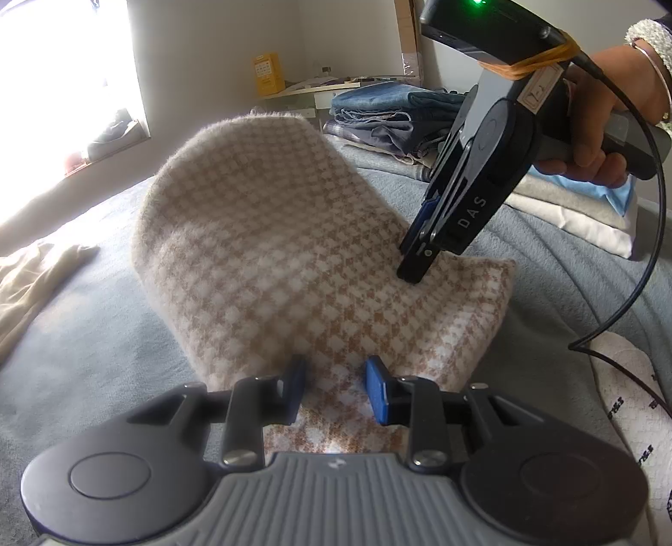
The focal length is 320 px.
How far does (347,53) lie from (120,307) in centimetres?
226.9

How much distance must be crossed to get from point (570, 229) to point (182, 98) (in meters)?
2.098

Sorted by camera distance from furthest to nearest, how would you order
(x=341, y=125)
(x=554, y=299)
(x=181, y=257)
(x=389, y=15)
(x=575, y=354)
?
(x=389, y=15), (x=341, y=125), (x=554, y=299), (x=575, y=354), (x=181, y=257)

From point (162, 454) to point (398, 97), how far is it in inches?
23.01

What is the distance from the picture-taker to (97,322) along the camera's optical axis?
32.8 cm

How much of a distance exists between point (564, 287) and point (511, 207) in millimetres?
197

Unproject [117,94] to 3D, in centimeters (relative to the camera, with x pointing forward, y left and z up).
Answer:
(166.5, 158.0, 133.0)

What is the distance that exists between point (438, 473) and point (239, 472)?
0.140ft

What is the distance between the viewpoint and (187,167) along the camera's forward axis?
179mm

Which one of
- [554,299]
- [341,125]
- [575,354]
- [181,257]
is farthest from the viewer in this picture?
[341,125]

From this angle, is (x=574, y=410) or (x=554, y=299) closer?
(x=574, y=410)

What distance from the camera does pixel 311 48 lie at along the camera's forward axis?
6.722 feet

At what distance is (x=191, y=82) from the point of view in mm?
1639

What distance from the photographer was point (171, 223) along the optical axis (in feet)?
0.572

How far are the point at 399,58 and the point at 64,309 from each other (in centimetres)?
213.5

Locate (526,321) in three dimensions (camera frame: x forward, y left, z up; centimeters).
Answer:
(26.3, -18.0, -4.4)

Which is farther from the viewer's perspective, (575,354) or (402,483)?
(575,354)

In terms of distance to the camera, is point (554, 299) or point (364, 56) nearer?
point (554, 299)

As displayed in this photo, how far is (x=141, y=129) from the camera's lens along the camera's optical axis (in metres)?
1.617

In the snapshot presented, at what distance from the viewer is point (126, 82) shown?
59.22 inches

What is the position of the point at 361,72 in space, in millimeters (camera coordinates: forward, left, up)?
(1929, -176, 1403)

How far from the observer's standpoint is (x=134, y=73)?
137.9 cm

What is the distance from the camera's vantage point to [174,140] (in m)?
1.700
